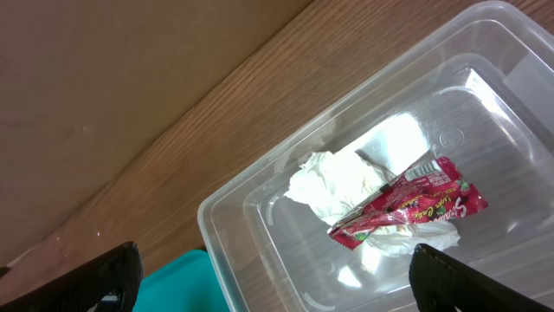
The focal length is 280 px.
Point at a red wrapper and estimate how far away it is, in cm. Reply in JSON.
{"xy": [429, 195], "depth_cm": 24.8}
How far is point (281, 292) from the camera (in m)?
0.36
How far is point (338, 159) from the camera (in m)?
0.30
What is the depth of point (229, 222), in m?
0.36
